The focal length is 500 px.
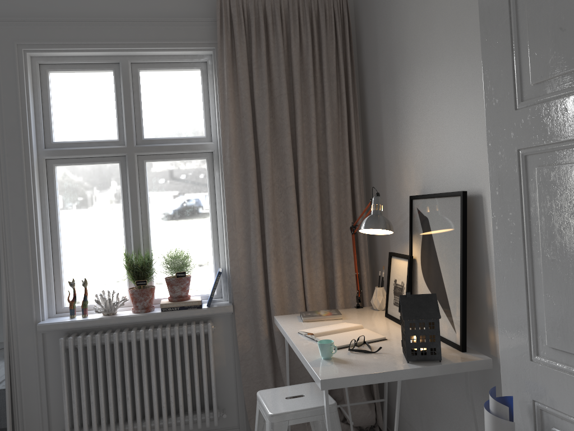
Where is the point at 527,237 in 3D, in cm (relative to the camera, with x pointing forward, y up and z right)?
(141, -7, 68)

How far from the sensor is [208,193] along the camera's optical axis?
3.09 m

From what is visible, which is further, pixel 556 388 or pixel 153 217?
pixel 153 217

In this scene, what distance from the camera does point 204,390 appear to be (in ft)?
9.36

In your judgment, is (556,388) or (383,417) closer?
(556,388)

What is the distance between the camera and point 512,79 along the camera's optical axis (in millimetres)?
1420

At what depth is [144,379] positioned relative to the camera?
2796mm

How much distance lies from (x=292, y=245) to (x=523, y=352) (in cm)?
164

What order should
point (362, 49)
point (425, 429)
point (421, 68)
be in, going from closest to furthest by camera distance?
point (421, 68), point (425, 429), point (362, 49)

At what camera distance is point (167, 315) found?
286cm

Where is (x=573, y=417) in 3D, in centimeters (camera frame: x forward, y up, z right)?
(130, -53, 75)

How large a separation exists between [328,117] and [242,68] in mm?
579

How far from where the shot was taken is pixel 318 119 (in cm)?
304

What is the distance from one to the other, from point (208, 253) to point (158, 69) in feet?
3.85

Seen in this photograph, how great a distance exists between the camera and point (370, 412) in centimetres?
288

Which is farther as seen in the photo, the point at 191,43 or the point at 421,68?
the point at 191,43

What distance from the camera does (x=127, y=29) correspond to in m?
2.89

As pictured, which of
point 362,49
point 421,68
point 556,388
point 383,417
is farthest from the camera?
point 362,49

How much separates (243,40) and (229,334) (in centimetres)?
175

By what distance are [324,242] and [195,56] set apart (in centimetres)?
139

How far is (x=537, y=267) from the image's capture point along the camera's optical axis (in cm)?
139

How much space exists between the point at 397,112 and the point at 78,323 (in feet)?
6.85

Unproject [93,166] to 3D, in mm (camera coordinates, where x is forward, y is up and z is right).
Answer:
(2993, 285, -1166)
